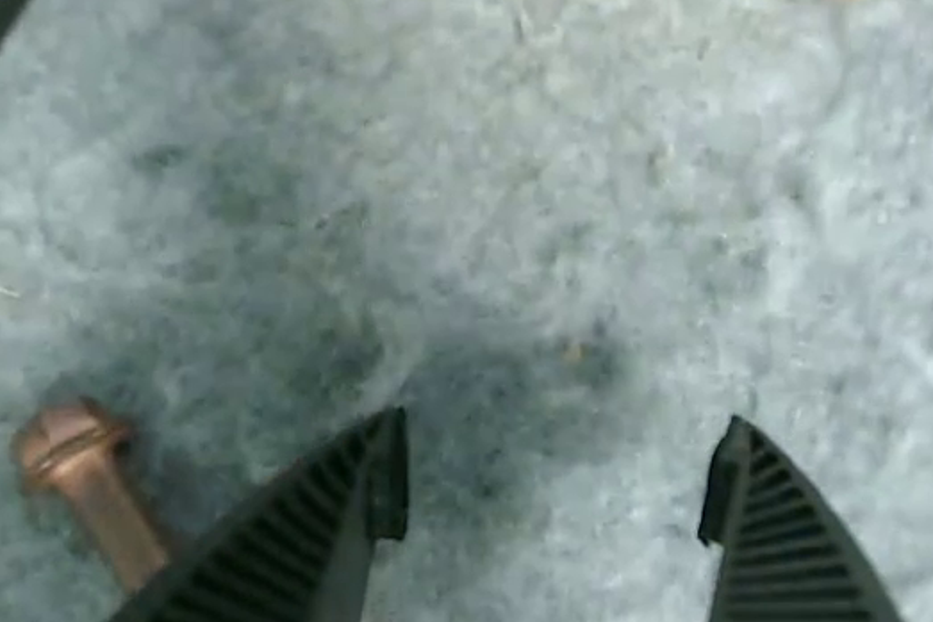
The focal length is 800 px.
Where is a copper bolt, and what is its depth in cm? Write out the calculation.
Location: (63, 451)
Edges: (37, 413), (165, 546)
Size in the image = √((165 - 37)² + (546 - 413)²) = 185 px
Real size ≈ 3.1 cm
Depth = focal length × real size / size in the image = 800 × 3.1 / 185 = 13.4 cm
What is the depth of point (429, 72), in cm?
17.2
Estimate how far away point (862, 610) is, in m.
0.085
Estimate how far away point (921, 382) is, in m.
0.157
